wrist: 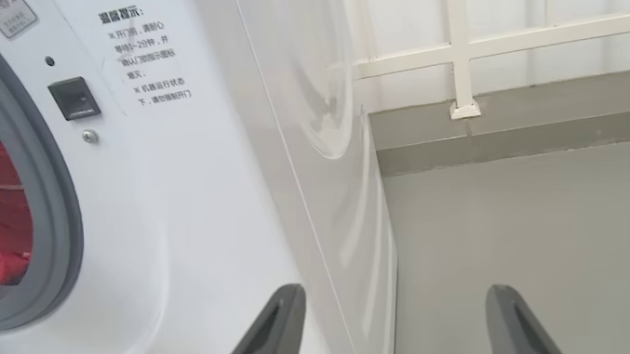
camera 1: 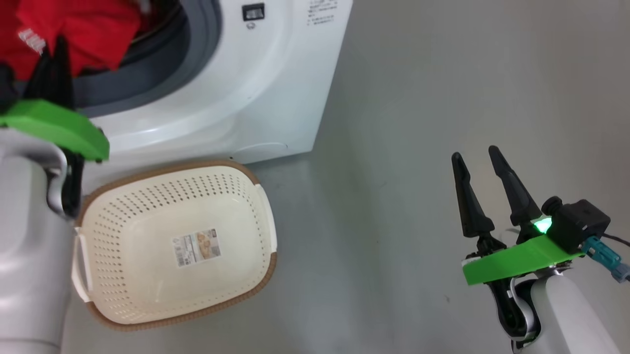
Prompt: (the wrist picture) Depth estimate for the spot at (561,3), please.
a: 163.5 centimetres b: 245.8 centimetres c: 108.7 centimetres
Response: c: 108.7 centimetres

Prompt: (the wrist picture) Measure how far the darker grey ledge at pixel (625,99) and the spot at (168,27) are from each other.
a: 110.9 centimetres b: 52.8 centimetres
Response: a: 110.9 centimetres

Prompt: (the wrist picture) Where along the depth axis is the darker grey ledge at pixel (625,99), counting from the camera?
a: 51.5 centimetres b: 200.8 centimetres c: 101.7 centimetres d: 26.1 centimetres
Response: c: 101.7 centimetres

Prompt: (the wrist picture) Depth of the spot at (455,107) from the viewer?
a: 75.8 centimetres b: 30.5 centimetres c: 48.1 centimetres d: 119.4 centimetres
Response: d: 119.4 centimetres

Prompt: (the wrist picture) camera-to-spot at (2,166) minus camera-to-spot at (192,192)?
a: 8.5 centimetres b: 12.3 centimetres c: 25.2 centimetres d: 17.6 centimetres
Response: b: 12.3 centimetres

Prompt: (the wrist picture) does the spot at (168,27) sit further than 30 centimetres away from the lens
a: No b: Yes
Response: a: No

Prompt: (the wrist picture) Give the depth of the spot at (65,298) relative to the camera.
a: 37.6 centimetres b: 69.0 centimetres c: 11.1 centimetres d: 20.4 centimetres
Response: a: 37.6 centimetres

